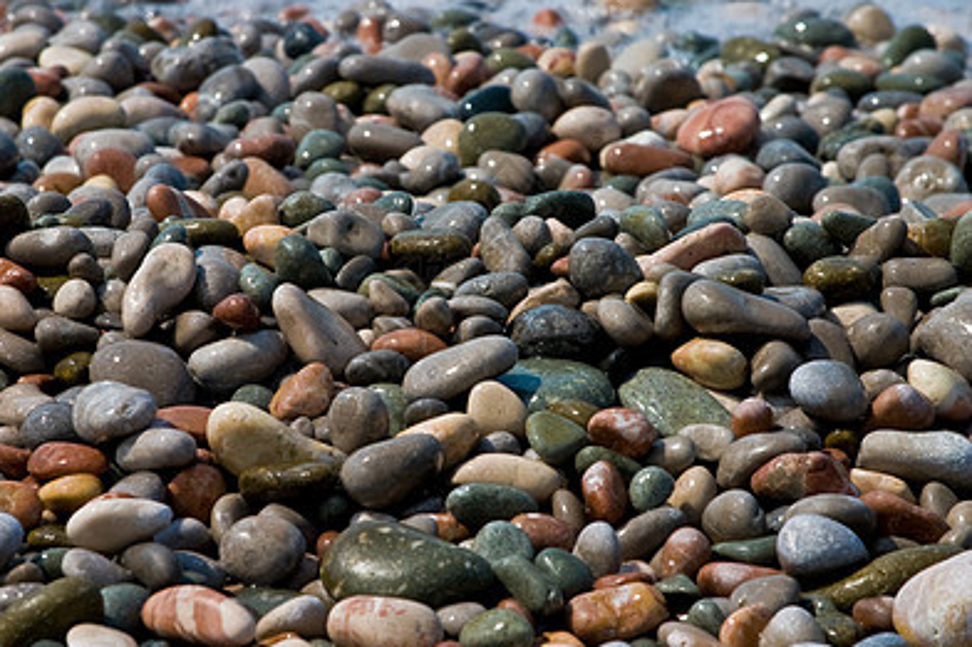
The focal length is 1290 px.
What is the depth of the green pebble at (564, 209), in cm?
422.7
